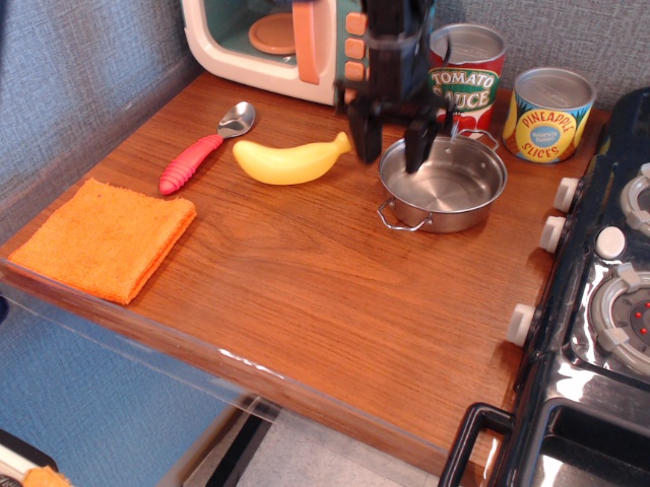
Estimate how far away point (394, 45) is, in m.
0.420
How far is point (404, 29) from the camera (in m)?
0.419
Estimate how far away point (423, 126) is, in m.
0.450
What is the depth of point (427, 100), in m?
0.444
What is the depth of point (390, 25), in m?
0.421
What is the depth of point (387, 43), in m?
0.420
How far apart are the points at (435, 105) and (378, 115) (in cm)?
5.2
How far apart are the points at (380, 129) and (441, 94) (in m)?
0.071
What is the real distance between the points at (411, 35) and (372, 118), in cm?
7.8
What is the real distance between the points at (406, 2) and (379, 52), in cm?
4.1
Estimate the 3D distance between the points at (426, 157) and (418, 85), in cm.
5.9
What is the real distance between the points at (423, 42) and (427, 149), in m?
0.083
